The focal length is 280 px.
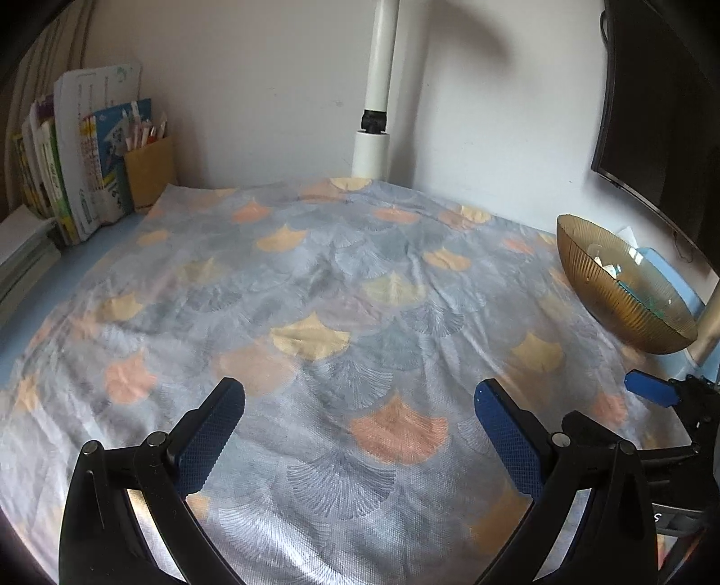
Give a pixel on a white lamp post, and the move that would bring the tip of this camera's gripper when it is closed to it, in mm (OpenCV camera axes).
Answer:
(376,113), offset (25, -268, 157)

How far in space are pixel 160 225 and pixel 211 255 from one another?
0.147 m

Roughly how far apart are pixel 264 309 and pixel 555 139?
1.680ft

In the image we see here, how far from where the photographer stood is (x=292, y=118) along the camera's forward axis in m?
0.355

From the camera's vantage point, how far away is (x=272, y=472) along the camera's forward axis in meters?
0.118

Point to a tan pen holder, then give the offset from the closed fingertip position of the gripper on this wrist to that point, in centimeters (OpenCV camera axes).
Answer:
[149, 171], offset (-34.0, -24.7, 19.2)

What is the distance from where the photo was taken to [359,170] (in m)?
0.332

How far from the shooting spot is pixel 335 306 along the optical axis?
0.220 metres

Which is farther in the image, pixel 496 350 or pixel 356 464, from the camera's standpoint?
pixel 496 350

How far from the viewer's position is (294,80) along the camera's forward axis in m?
0.314

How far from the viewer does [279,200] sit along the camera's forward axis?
0.340 m

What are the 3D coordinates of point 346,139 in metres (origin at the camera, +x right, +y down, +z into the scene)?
(-0.016, -0.248, 0.374)

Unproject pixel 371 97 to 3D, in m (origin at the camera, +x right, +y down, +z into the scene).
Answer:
(0.018, -0.250, 0.274)

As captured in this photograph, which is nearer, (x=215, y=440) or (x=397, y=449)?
(x=215, y=440)

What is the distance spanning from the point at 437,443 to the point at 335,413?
61mm

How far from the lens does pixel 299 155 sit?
393mm

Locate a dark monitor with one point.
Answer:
(662, 113)

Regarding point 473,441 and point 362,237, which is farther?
point 362,237

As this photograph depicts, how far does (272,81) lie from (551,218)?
1.775ft

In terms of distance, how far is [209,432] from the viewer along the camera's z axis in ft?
0.245
